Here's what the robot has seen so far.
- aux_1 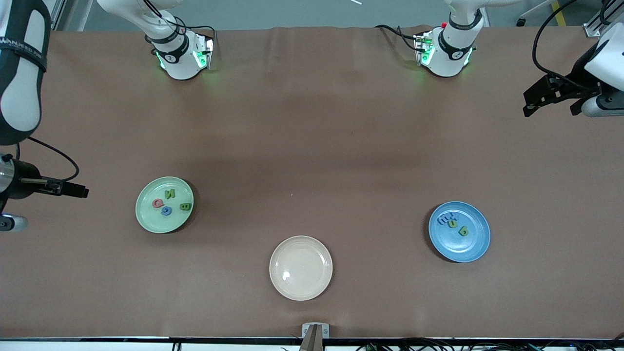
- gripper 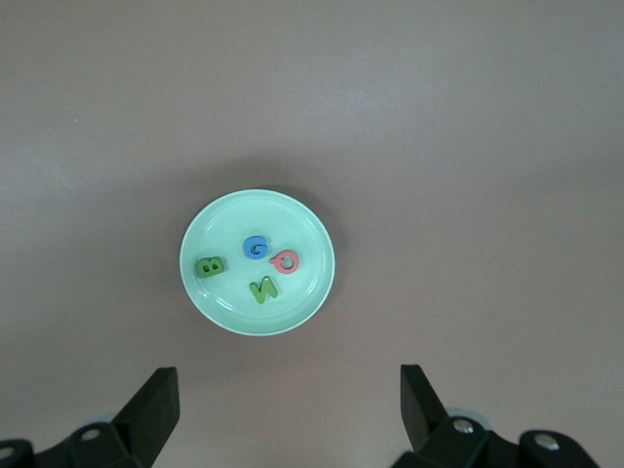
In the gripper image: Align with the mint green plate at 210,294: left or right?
left

